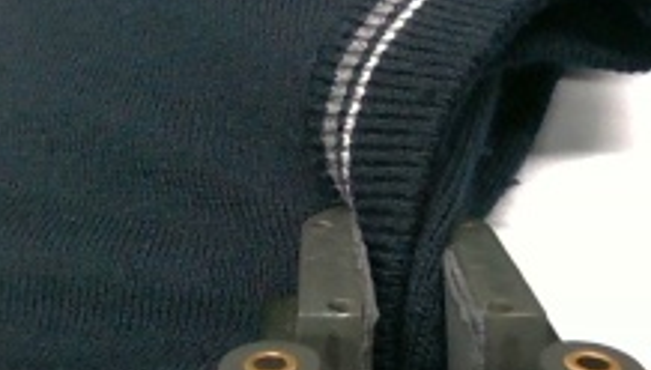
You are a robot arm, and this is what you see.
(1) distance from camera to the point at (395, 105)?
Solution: Approximately 3.7 inches
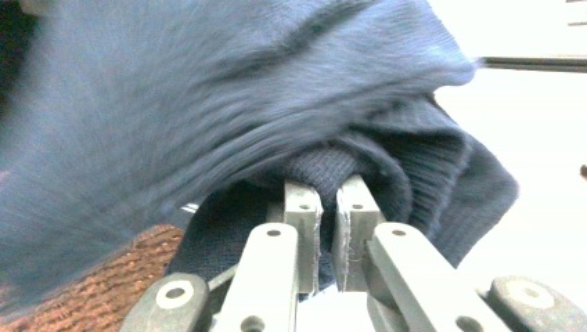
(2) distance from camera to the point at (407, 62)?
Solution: Approximately 4.6 inches
